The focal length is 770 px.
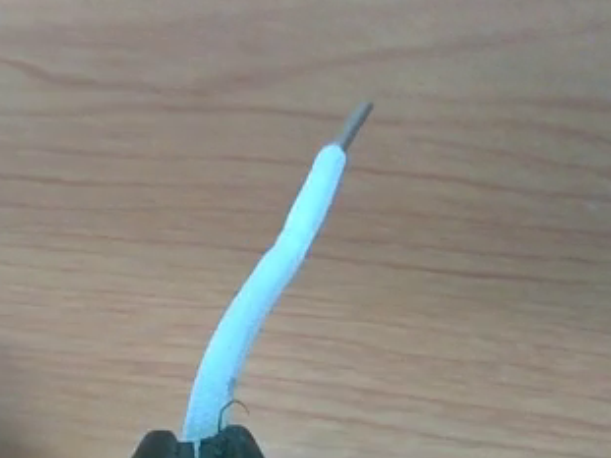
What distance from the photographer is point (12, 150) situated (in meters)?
0.21

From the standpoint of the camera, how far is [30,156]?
8.23 inches

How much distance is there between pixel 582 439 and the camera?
0.593ft

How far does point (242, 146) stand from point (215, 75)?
0.070 ft

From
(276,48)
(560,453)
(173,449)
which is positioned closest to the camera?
(173,449)

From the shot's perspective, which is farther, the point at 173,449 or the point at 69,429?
the point at 69,429

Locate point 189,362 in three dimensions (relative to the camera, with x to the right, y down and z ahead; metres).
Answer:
(-0.030, 0.034, 0.196)

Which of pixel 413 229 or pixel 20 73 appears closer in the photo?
pixel 413 229

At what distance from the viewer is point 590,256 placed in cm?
18.5

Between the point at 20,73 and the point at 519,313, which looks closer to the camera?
the point at 519,313

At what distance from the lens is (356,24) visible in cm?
19.9

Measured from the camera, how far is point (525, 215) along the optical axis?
188 mm

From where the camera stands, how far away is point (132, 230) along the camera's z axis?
0.20 meters

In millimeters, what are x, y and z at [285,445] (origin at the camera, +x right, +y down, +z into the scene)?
(-5, 52, 190)

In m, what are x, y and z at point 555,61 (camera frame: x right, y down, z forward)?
(0.058, -0.040, 0.191)

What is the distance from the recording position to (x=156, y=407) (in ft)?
0.64

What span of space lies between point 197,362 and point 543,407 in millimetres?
81

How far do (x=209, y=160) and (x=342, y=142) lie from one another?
0.04m

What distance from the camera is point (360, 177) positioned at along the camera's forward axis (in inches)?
7.66

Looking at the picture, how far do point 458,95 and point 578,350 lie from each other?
0.07m

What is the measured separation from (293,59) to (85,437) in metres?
0.11

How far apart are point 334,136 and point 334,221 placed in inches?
0.84

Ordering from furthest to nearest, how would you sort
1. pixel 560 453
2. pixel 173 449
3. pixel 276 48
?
pixel 276 48 → pixel 560 453 → pixel 173 449
